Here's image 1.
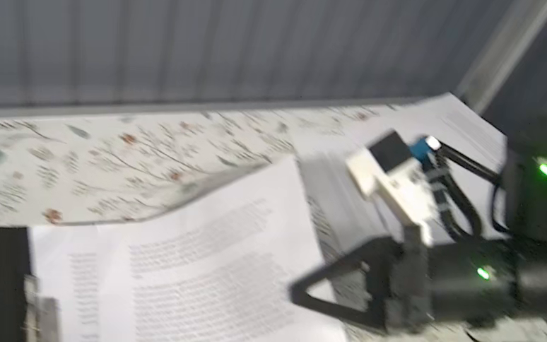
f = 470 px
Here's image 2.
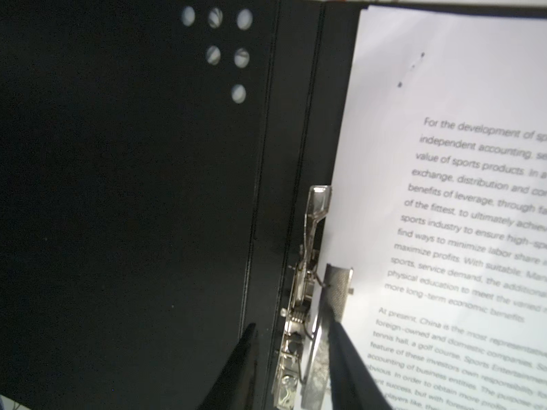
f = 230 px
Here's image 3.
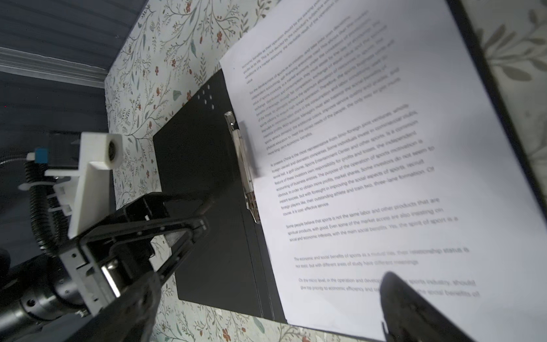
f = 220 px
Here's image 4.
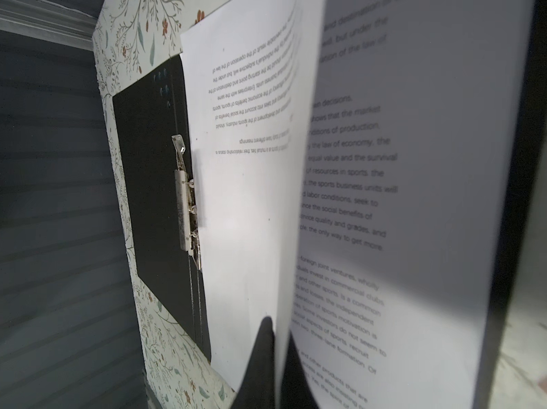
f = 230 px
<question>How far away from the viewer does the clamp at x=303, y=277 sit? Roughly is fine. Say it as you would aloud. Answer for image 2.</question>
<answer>Twelve centimetres.</answer>
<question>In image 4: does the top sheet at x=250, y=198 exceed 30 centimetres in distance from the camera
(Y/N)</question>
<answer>N.</answer>
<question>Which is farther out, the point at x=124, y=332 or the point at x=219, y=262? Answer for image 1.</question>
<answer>The point at x=219, y=262.</answer>
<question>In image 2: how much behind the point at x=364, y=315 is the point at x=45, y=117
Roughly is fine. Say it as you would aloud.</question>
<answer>Four centimetres.</answer>
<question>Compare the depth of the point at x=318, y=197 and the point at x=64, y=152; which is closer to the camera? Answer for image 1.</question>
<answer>The point at x=64, y=152.</answer>
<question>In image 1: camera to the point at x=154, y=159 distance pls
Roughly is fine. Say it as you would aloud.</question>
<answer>Fifty-six centimetres.</answer>
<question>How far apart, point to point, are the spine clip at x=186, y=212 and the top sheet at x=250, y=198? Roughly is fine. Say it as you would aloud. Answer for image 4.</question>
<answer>Seven centimetres.</answer>
